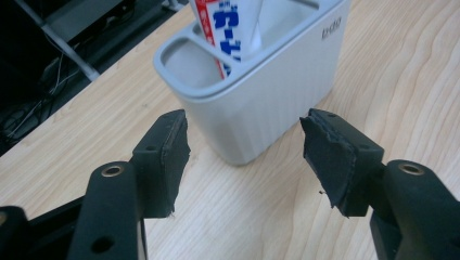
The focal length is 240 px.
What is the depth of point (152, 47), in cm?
38.9
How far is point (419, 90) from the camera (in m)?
0.229
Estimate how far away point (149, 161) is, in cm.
7.6
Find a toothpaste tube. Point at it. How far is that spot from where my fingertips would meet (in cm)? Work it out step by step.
Where the fingertips would meet: pixel (250, 145), depth ~ 11.4 cm
Toothpaste tube: pixel (227, 17), depth ~ 15.8 cm
Ahead = object depth - fingertip depth = 15.8 - 11.4 = 4.4 cm
Right of the fingertips ~ -1.2 cm
Down from the fingertips ~ -8.3 cm
Total distance = sqrt(ahead**2 + right**2 + down**2) = sqrt(4.4**2 + (-1.2)**2 + (-8.3)**2) = 9.5 cm
